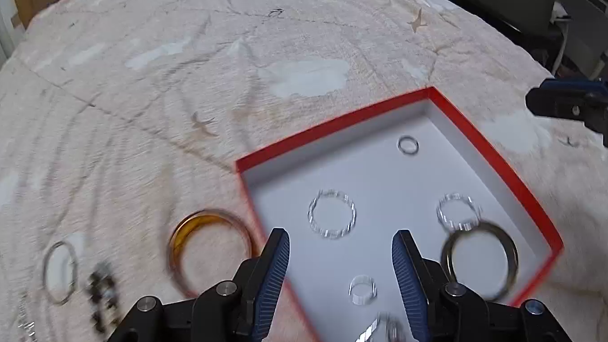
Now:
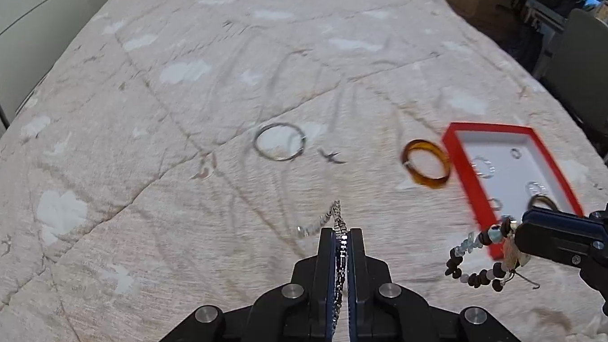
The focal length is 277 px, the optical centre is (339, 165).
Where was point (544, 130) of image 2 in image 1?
[463, 70]
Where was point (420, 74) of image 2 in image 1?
[235, 59]
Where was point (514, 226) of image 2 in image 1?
moved
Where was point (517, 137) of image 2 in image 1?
[406, 112]
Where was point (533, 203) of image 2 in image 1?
[454, 245]
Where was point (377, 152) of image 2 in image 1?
[138, 262]
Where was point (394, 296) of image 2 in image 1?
on the gripper
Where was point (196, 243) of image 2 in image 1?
out of view
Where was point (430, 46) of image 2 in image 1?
[272, 3]
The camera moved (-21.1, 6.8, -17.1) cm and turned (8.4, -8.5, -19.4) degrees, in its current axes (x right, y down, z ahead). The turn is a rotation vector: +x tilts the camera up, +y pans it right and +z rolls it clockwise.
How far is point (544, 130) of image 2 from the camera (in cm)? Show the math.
In image 1: (463, 70)
Lens distortion: too large to triangulate
Depth by eye ≈ 49.2 cm
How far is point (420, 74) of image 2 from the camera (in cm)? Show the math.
In image 1: (235, 59)
Lens distortion: too large to triangulate
Depth by eye ≈ 54.1 cm
